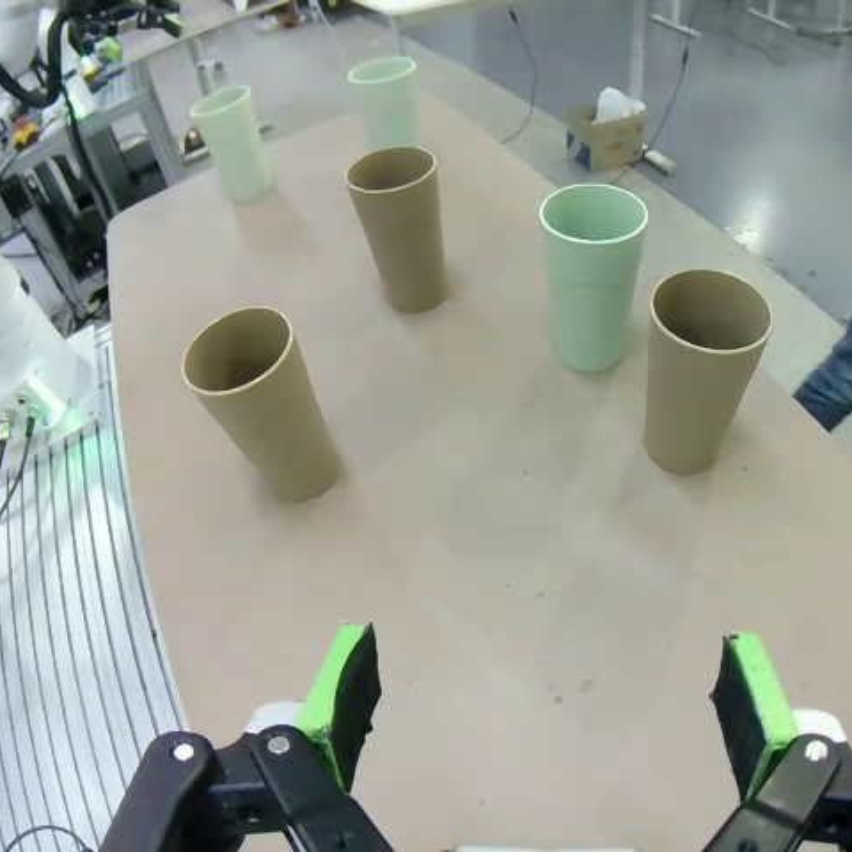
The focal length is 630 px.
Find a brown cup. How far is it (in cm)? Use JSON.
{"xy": [705, 368], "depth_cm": 40.3}
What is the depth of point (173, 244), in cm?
80.3
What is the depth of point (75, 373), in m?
0.816
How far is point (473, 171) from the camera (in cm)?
82.9
